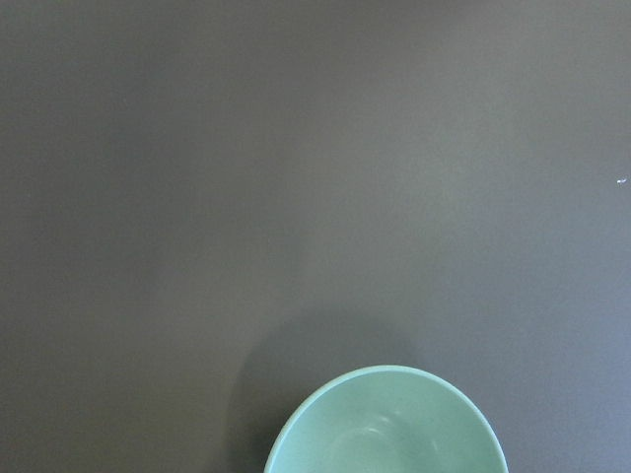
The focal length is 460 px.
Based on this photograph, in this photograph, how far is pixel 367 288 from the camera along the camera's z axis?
0.277 metres

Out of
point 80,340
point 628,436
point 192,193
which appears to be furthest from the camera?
point 628,436

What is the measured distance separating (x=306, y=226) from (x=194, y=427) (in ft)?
0.417

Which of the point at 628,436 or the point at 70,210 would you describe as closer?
the point at 70,210

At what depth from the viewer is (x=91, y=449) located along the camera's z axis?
23.0cm

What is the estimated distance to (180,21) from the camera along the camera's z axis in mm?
294

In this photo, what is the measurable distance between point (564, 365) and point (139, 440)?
25.6cm

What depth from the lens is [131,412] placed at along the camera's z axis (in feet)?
0.780

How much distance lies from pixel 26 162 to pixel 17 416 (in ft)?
0.445

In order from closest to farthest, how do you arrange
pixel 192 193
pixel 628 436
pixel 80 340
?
pixel 80 340 < pixel 192 193 < pixel 628 436

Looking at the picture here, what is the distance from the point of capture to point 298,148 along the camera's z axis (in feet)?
0.947

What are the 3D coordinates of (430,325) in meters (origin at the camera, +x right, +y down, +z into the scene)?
(0.070, 0.053, 0.280)

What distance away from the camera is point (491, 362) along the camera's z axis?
281 millimetres

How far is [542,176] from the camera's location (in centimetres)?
32.0

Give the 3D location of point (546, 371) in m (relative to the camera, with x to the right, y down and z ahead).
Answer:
(0.145, 0.083, 0.287)

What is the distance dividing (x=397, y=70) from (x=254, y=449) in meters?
0.257

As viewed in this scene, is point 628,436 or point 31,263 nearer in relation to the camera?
point 31,263

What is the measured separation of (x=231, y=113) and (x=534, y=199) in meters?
0.211

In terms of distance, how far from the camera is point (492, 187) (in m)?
0.309

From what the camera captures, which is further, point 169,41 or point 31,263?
point 169,41

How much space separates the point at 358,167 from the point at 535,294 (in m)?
0.142

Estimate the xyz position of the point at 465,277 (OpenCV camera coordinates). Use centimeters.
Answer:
(9.5, 2.4, 29.0)

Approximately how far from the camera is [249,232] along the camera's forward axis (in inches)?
10.63
